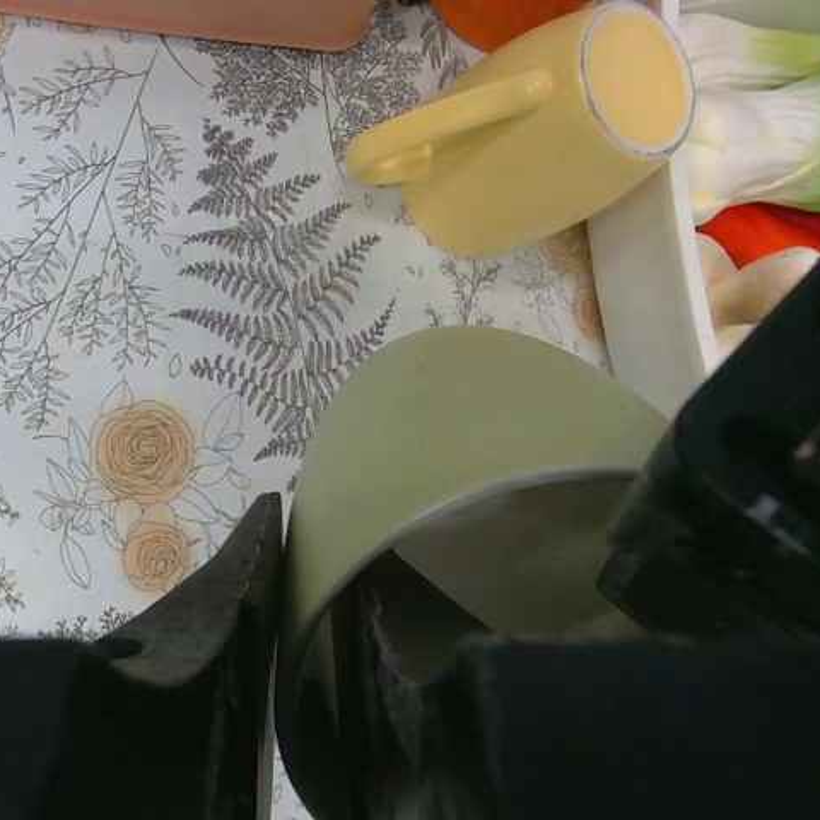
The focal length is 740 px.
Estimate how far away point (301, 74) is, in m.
0.320
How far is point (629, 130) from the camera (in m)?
0.255
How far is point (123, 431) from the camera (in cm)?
28.5
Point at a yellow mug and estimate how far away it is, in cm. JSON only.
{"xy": [554, 127], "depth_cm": 25.7}
